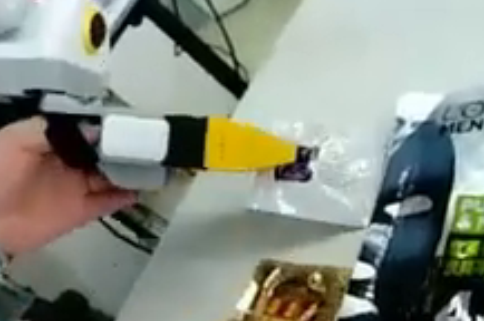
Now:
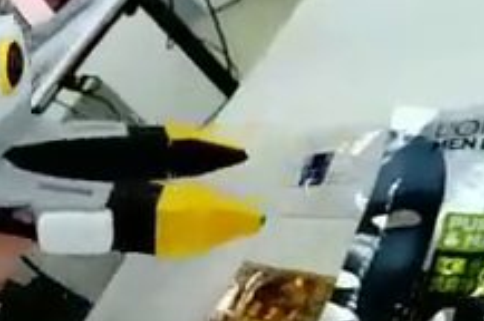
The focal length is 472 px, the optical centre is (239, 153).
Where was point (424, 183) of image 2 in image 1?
[434, 168]
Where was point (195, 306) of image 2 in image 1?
[217, 306]
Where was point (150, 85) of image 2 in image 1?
[161, 93]
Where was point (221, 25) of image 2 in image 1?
[227, 29]
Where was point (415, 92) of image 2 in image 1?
[421, 79]
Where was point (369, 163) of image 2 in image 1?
[378, 152]
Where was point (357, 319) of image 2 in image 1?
[376, 309]
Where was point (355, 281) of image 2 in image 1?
[371, 272]
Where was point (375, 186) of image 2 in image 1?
[386, 174]
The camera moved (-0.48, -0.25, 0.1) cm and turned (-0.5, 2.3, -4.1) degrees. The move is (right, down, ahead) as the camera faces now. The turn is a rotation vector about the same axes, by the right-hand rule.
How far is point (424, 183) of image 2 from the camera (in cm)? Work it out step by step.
Same point in image 1: (434, 168)
Lens distortion: too large to triangulate
Depth: about 20.1 cm
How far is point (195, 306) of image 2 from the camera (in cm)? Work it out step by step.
Same point in image 1: (217, 306)
Lens distortion: too large to triangulate
Depth: about 25.7 cm
